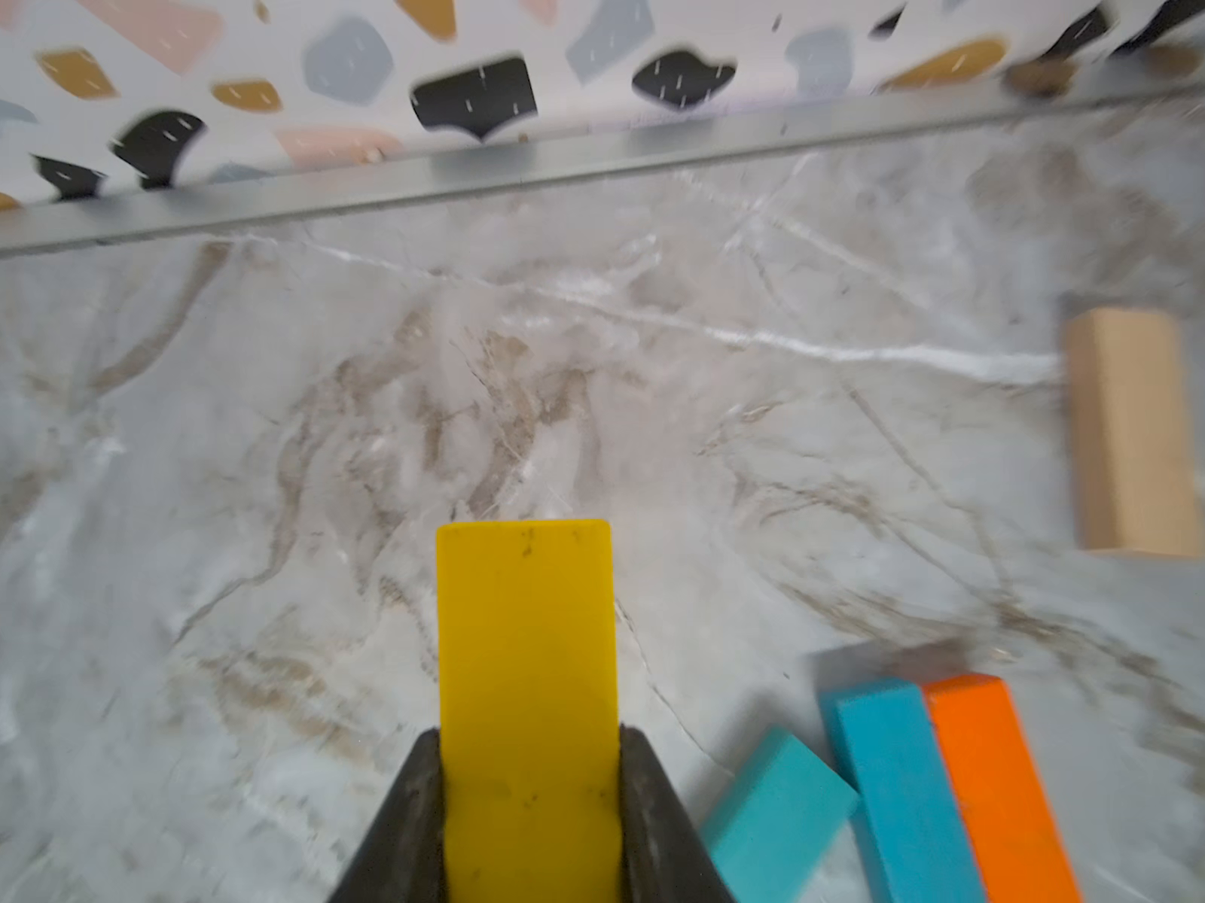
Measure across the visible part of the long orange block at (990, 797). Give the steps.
Actual size ≈ 2.9 cm
Endpoints: (960, 808), (1039, 781)
Apparent size = √((1039 − 960)² + (808 − 781)²) = 83 px
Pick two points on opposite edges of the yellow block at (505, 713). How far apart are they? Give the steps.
Actual size ≈ 2.8 cm
Endpoints: (440, 715), (617, 711)
Apparent size = √((617 − 440)² + (715 − 711)²) = 177 px
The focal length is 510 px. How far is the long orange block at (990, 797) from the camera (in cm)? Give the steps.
Distance = focal length × actual size ÷ apparent size = 510 × 2.9 ÷ 83 = 17.8 cm
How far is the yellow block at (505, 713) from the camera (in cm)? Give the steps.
Distance = focal length × actual size ÷ apparent size = 510 × 2.8 ÷ 177 = 8.1 cm
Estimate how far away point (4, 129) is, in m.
0.220
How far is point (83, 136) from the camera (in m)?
0.228
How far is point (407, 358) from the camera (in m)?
0.224
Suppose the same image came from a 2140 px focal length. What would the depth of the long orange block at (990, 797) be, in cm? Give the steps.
Distance = focal length × actual size ÷ apparent size = 2140 × 2.9 ÷ 83 = 74.8 cm
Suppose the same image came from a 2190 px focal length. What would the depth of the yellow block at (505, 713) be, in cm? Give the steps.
Distance = focal length × actual size ÷ apparent size = 2190 × 2.8 ÷ 177 = 34.6 cm
